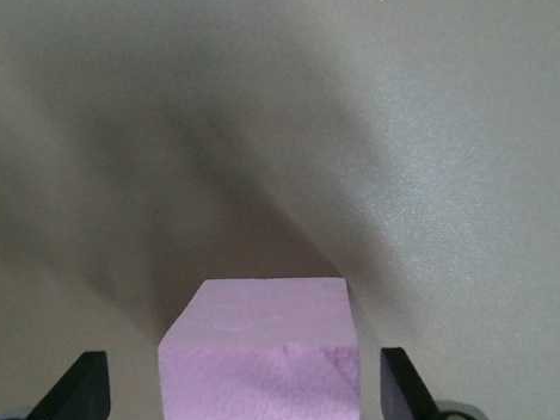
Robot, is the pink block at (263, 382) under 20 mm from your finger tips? No
